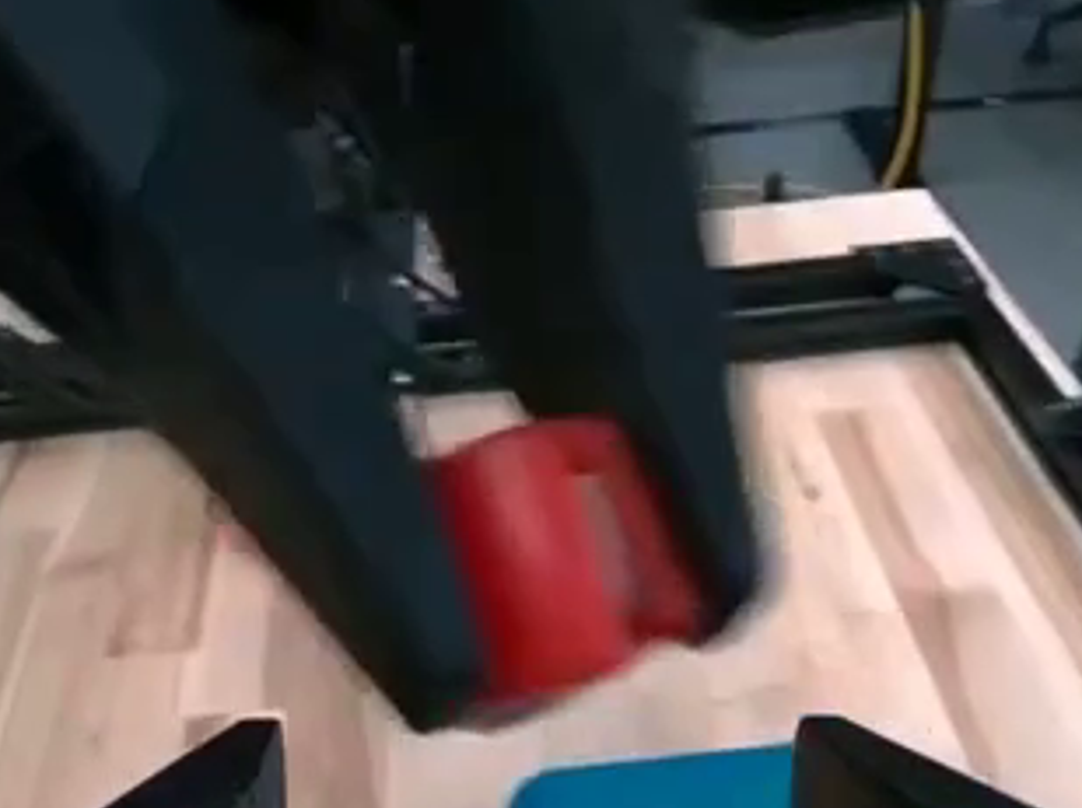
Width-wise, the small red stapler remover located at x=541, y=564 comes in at 1.4 centimetres.
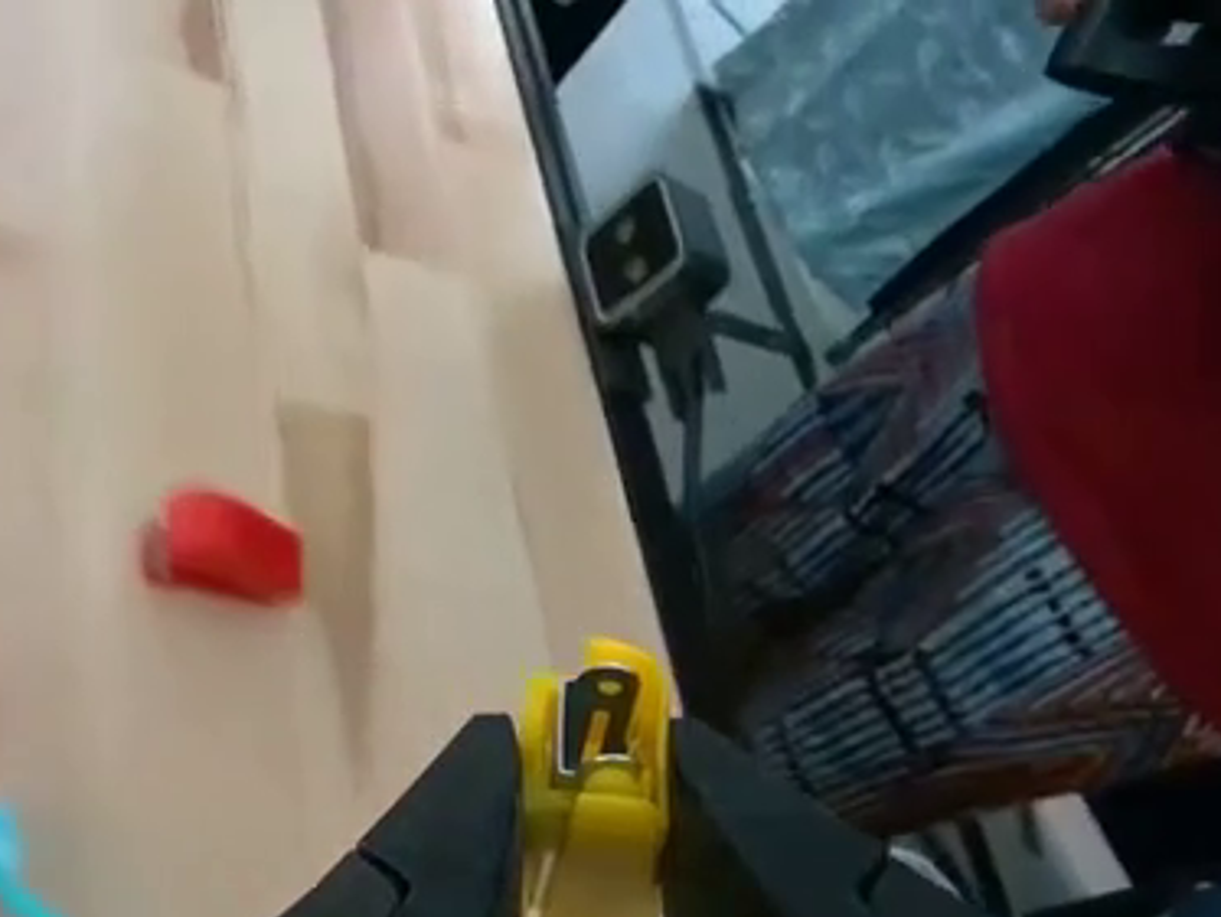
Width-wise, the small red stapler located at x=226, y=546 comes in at 2.5 centimetres.
